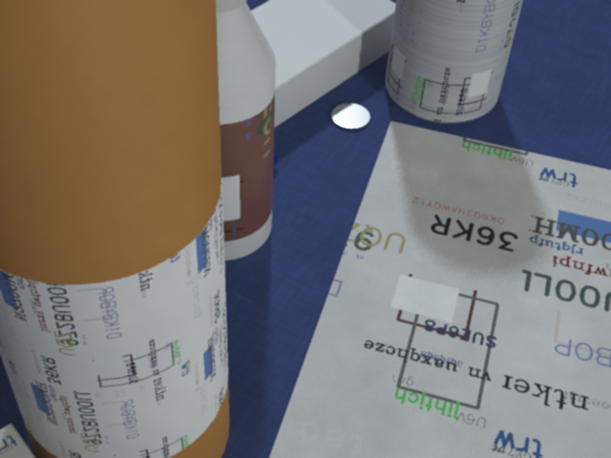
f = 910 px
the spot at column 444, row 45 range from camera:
53 centimeters
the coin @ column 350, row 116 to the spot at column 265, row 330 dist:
17 centimeters
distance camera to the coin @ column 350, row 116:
57 centimeters
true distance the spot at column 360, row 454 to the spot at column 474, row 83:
25 centimeters
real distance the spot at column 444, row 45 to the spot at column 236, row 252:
17 centimeters
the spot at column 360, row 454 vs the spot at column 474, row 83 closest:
The spot at column 360, row 454
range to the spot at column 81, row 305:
28 centimeters
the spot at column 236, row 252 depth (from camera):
48 centimeters
